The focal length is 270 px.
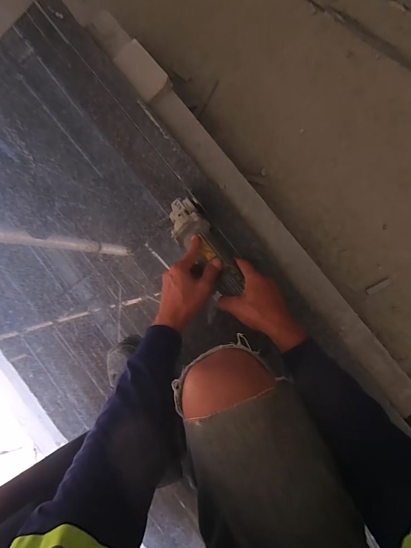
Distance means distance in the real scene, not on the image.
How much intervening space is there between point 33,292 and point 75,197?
0.250 meters

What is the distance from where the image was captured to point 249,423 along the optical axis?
0.275 meters

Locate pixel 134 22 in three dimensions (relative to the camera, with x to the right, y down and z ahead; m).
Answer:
(-0.206, -0.732, 0.795)

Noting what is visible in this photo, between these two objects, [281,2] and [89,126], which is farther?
[281,2]

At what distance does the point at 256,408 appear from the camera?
282 mm

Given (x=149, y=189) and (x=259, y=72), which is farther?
(x=259, y=72)

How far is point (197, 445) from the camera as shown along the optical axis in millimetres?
288

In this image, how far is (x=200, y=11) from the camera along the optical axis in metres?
0.776

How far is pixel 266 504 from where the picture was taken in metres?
0.261

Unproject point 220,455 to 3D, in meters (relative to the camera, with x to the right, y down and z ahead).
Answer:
(0.015, 0.182, 0.274)

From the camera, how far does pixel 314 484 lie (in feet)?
0.918

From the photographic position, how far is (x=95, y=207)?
0.630m

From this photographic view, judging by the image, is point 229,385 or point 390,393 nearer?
point 229,385

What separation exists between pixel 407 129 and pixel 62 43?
2.836 feet

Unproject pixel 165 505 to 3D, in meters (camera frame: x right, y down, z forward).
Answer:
(-0.092, 0.532, 0.626)

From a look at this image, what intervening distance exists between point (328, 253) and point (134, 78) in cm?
63.9

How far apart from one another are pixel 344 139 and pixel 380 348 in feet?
1.749

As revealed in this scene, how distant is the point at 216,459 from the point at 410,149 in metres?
0.833

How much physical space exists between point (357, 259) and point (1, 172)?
925 millimetres

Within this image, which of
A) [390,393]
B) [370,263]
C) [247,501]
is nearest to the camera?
[247,501]

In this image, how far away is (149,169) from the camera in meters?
0.608

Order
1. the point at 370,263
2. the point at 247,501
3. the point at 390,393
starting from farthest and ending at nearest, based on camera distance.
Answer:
the point at 370,263
the point at 390,393
the point at 247,501

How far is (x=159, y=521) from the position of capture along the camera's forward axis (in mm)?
623
